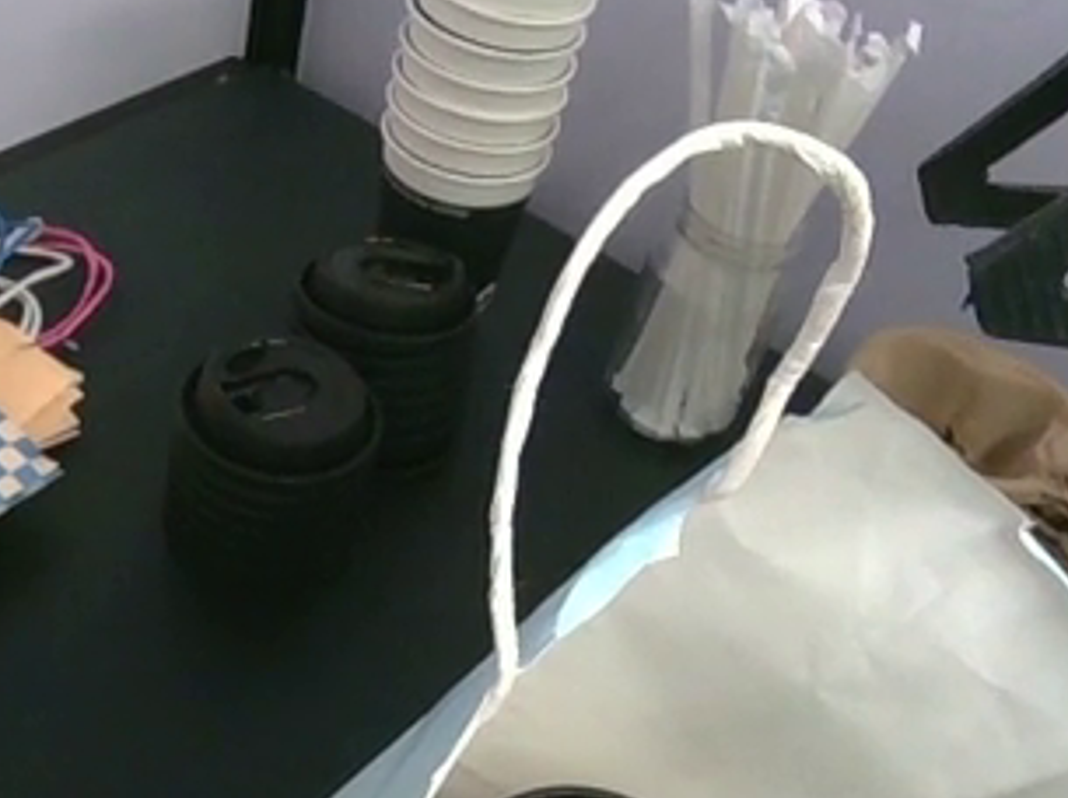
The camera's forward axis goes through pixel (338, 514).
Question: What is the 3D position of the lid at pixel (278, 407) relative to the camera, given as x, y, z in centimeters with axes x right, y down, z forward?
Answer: (-2.7, -4.5, 58.0)

